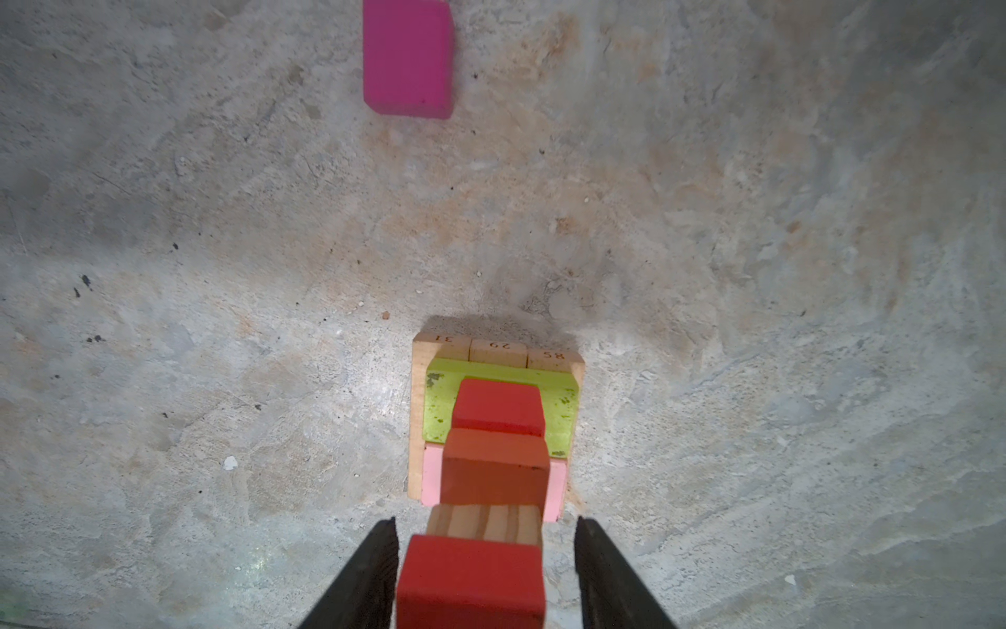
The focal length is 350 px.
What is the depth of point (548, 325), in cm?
16.1
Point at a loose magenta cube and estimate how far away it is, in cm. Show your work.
Position in the image: (407, 56)
Edges: (363, 59), (453, 59)
Size in pixels = 453 - 363 = 90 px
Physical size ~ 3.2 cm
Distance = focal length * physical size / size in pixels = 350 * 3.2 / 90 = 12.4 cm
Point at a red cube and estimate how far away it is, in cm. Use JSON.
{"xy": [470, 582], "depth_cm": 7.3}
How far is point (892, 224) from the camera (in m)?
0.14
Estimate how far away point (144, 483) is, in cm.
19.4
